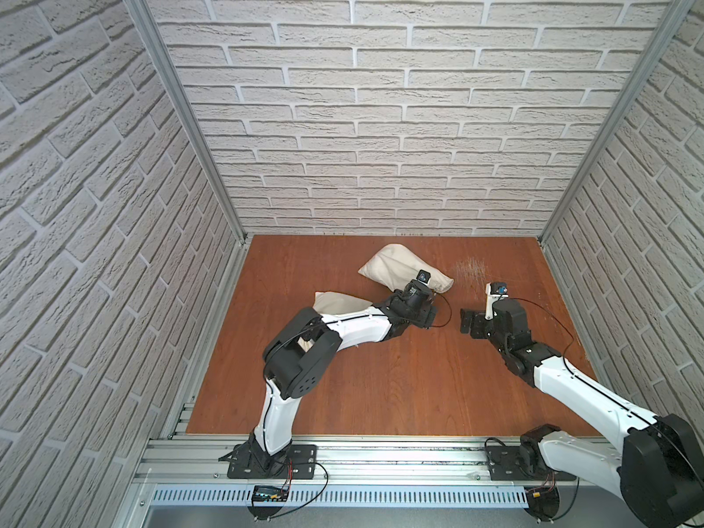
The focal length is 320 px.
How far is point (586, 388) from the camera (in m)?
0.519
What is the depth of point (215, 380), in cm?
88.8
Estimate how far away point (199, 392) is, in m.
0.861
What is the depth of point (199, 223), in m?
0.987
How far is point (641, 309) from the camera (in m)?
0.809
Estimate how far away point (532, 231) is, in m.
1.253
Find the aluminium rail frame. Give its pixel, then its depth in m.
(424, 477), 0.765 m
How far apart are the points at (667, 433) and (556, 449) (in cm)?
22.1
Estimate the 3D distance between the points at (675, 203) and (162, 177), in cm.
122.2
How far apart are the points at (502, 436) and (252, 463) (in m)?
0.592
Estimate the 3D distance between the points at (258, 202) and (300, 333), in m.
0.768
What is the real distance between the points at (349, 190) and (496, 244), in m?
0.597
